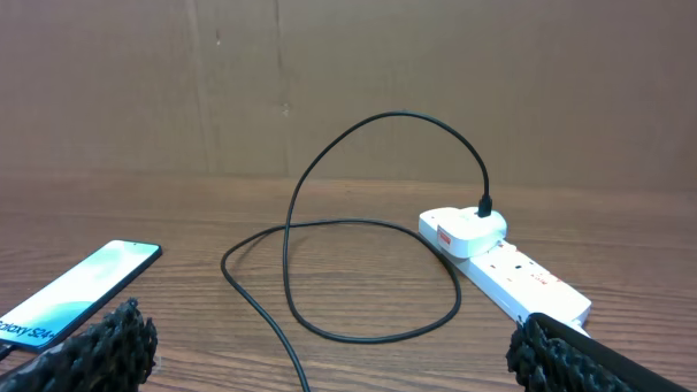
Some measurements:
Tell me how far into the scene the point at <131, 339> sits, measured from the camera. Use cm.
8 cm

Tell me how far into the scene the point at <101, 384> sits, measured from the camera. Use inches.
3 in

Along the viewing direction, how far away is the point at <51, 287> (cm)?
38 cm

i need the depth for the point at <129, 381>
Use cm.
8 cm

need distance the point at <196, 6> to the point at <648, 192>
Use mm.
755 mm

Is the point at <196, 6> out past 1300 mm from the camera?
No

